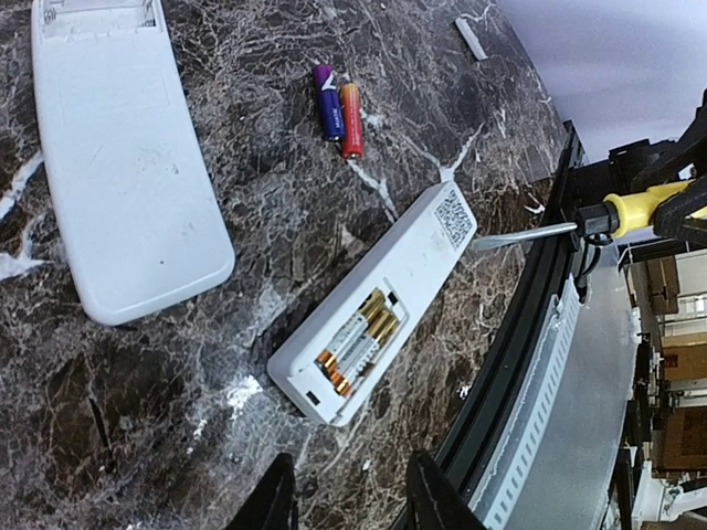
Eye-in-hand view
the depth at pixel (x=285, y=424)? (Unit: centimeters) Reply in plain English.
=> Approximately 14.3 centimetres.
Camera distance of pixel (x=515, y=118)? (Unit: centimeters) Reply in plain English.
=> The camera is 35.9 centimetres from pixel (x=515, y=118).
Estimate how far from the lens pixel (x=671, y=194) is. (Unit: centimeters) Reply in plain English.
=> I'd say 12.6 centimetres.
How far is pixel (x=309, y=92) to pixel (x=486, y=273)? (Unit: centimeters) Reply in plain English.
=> About 17.0 centimetres.
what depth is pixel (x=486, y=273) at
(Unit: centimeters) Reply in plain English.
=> Close to 25.7 centimetres.
